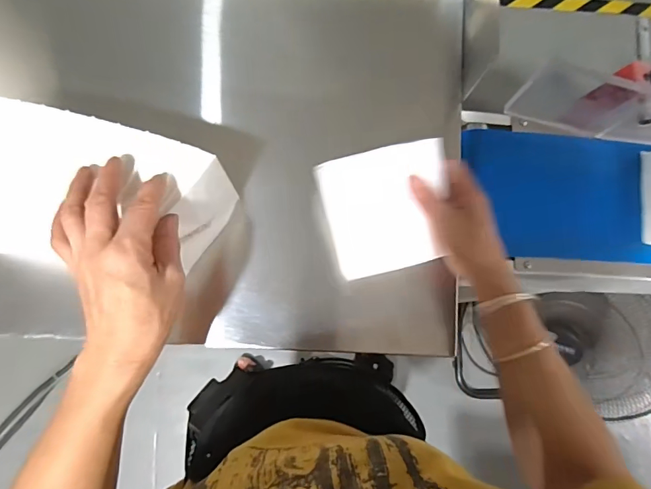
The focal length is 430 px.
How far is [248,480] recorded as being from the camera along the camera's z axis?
0.855 feet

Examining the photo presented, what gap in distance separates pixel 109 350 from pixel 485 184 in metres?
0.476

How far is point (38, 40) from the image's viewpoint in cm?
69.2

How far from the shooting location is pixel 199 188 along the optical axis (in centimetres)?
37.6

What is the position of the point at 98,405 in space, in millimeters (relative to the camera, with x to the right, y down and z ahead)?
(-152, 109, 298)

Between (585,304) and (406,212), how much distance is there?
850 millimetres

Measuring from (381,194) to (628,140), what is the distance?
33.4cm

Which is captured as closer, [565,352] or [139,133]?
[139,133]

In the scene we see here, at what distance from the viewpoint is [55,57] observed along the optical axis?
72.0 centimetres

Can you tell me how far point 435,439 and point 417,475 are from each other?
1.147 meters

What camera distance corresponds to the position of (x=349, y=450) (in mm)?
269

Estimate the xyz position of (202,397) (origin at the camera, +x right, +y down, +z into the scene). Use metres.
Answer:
(-0.127, 0.160, 0.455)

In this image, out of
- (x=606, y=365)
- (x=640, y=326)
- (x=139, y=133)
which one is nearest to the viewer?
(x=139, y=133)

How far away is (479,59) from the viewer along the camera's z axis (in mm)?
508

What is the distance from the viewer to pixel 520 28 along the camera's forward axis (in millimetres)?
1502

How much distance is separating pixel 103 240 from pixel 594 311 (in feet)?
3.566

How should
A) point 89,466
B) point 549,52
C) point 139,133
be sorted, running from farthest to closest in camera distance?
point 549,52 → point 139,133 → point 89,466

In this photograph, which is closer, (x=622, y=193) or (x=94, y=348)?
(x=94, y=348)

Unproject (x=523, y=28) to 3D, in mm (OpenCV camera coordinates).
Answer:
(690, -747, 1497)

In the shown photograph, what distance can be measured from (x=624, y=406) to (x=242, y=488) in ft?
3.686

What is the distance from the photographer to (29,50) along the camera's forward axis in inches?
26.92

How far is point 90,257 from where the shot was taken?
30.5 cm

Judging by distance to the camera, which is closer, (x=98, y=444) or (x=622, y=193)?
(x=98, y=444)
